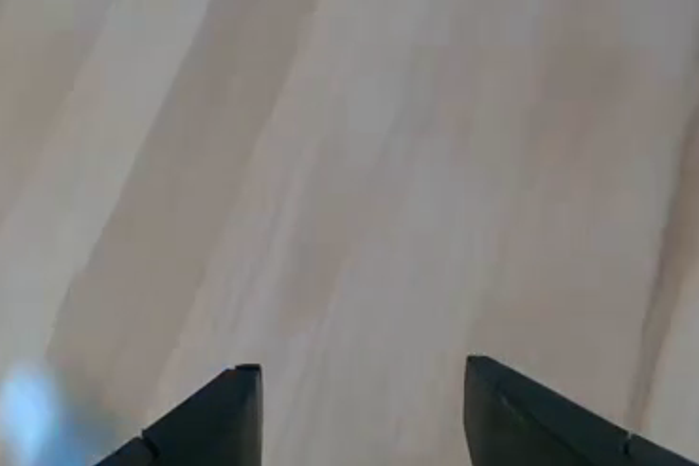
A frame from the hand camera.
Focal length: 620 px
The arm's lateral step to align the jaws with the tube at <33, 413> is 9.5 centimetres left.
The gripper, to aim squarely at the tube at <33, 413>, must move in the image down.
